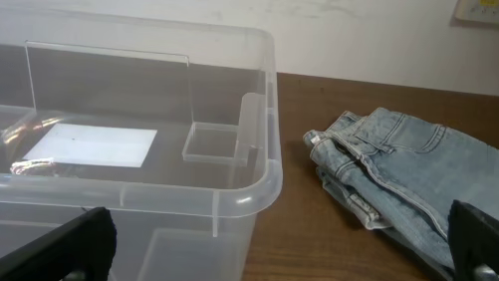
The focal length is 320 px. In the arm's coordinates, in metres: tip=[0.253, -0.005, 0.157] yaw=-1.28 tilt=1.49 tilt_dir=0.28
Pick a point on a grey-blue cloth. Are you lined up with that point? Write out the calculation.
Grey-blue cloth: at (402, 165)
Spot straight below the gripper: below the image
Error right in the image ≈ 0.162 m
Error up in the image ≈ 0.213 m
Image right, in the arm's axes = (cos(yaw), sin(yaw)) = (cos(-1.28), sin(-1.28)) = (0.287, -0.958)
Image up, in the arm's axes = (-sin(yaw), cos(yaw)) = (0.958, 0.287)
Move = error right * image right + error up * image up = 0.162 * (0.287, -0.958) + 0.213 * (0.958, 0.287) = (0.251, -0.094) m
Goal = tip + move = (0.253, -0.005) + (0.251, -0.094) = (0.504, -0.099) m
Length of the move = sqrt(0.251^2 + (-0.094)^2) = 0.268 m
Lined up (within 0.02 m)? 0.268 >= 0.02, so no
